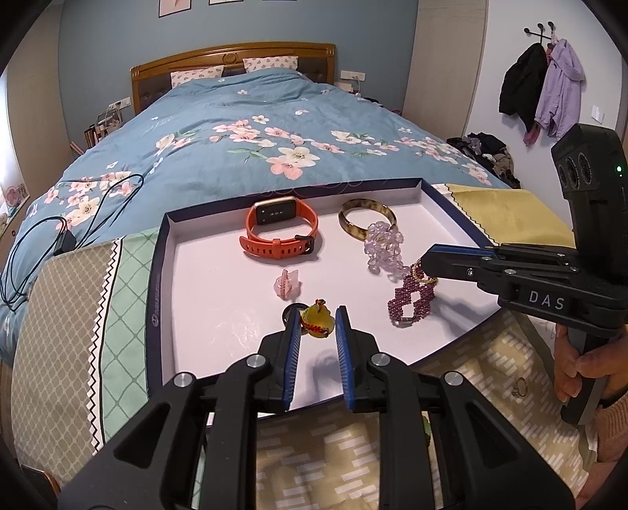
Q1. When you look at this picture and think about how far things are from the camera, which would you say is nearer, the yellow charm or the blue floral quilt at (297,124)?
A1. The yellow charm is nearer.

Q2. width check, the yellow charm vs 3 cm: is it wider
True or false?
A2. false

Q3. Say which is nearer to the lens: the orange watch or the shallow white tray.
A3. The shallow white tray sits closer.

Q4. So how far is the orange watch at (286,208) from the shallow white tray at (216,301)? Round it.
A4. Somewhere around 11 cm.

